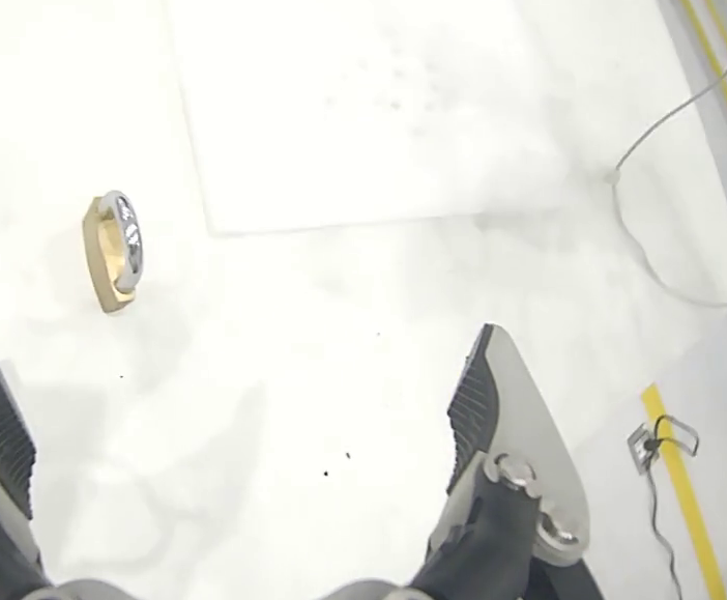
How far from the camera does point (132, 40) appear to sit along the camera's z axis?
0.765 ft

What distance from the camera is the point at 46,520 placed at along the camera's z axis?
18.3cm

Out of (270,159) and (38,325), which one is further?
(270,159)

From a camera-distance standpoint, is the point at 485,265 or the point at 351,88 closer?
the point at 351,88

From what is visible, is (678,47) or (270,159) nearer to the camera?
(270,159)

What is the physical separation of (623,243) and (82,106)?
453mm

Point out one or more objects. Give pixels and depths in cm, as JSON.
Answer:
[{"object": "lock", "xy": [116, 262], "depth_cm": 18.6}]

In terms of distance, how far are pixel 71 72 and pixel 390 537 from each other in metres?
0.303

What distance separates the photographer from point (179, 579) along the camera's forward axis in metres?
0.216

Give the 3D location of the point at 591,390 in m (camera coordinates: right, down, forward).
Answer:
(0.175, 0.070, 0.433)

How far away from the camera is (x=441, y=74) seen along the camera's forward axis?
37.2cm

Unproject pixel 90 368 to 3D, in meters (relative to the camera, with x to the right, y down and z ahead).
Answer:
(-0.121, 0.031, 0.202)

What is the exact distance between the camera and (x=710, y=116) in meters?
2.520

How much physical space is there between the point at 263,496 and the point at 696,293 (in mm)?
507

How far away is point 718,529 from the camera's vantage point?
1982 millimetres

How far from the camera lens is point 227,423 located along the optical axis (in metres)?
0.240

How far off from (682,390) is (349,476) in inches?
77.60

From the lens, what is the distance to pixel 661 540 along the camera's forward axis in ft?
5.742
